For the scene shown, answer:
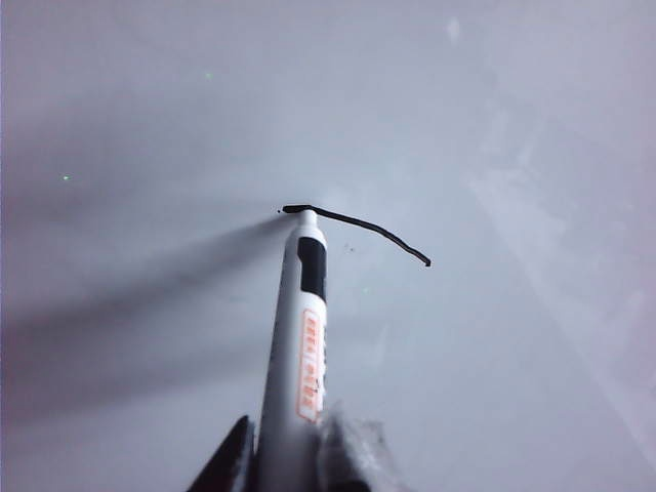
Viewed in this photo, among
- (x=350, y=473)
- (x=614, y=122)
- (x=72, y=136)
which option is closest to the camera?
(x=350, y=473)

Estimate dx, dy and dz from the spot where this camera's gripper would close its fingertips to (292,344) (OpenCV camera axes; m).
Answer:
(0.000, -0.015, 0.005)

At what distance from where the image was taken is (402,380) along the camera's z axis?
0.212m

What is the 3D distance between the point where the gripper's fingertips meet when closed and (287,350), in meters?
0.015

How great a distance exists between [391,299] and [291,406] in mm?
114

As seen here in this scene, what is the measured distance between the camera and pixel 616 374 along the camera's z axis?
196 millimetres

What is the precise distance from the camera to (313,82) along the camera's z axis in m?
0.168

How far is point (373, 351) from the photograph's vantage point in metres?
0.208

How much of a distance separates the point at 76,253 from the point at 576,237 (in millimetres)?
210

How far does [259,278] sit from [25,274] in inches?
4.51

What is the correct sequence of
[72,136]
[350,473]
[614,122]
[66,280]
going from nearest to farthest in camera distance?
1. [350,473]
2. [614,122]
3. [72,136]
4. [66,280]

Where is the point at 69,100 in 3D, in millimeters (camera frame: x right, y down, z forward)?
(-103, -56, 183)

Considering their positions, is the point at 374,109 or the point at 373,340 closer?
the point at 374,109

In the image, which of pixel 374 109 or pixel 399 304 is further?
pixel 399 304

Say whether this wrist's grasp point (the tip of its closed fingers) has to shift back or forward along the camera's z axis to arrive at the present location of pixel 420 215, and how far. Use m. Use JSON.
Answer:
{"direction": "forward", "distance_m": 0.086}

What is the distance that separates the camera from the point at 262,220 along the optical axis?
19.1 centimetres

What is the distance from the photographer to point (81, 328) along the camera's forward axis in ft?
0.751

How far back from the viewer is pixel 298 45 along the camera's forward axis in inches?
6.45

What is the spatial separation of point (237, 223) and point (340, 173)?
0.049 m

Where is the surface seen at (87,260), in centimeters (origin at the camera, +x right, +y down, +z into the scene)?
(-11.1, 0.7, 21.2)

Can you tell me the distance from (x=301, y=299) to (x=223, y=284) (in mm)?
103

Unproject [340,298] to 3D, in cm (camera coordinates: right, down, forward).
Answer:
(0.3, 2.3, 20.0)

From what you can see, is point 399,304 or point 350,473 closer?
point 350,473

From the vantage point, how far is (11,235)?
0.697 feet

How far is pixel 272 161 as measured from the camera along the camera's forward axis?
18.1 centimetres

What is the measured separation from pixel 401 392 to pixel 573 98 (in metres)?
0.139

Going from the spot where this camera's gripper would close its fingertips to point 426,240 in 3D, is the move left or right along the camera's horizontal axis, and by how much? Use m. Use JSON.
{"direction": "right", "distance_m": 0.046}
